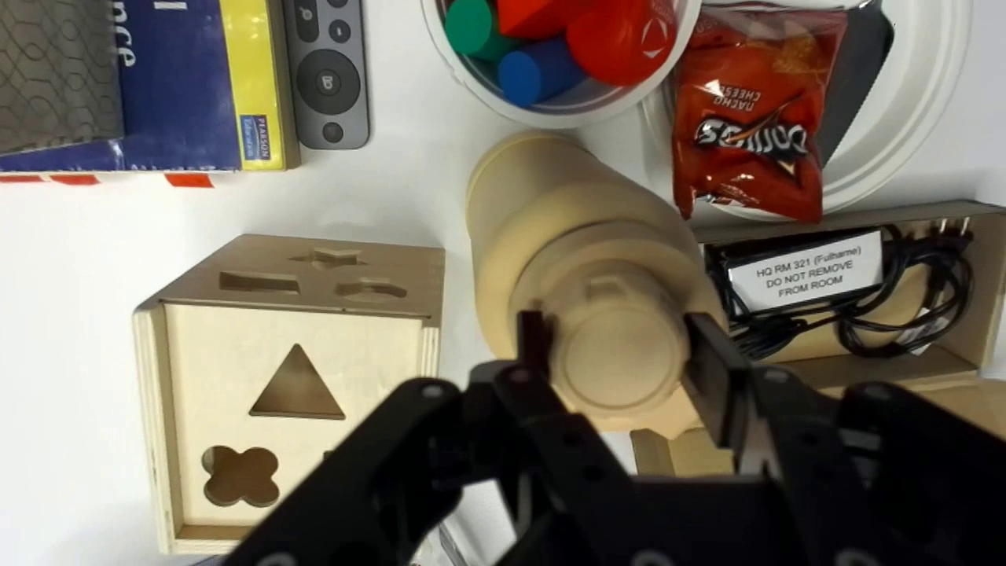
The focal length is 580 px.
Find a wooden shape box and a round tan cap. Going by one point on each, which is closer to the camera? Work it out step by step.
Wooden shape box: at (284, 335), depth ≈ 28.7 cm
Round tan cap: at (619, 348), depth ≈ 15.4 cm
Comparison: 15.4 < 28.7
Closer to the camera: round tan cap
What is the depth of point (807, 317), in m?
0.433
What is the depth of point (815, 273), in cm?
40.1
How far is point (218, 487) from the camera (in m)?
0.314
